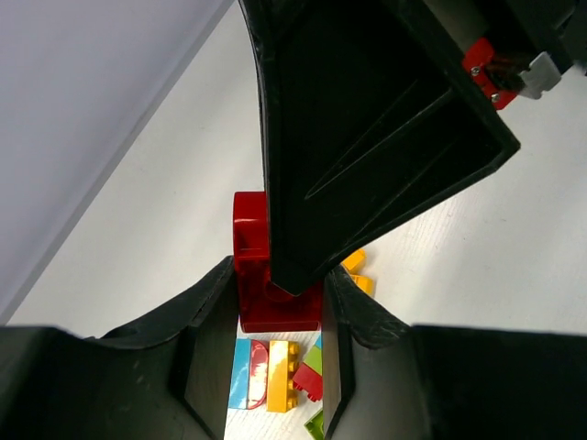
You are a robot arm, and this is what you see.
The yellow brick at 282,396 is roughly 0.9 in across.
Measured from the camera, the green brick at 313,359 is 13.0 in away.
The length of the yellow brick at 282,396 is about 2.4 in.
The segment joining the green brick at 313,359 and the yellow brick at 282,396 has a length of 1.7 in.
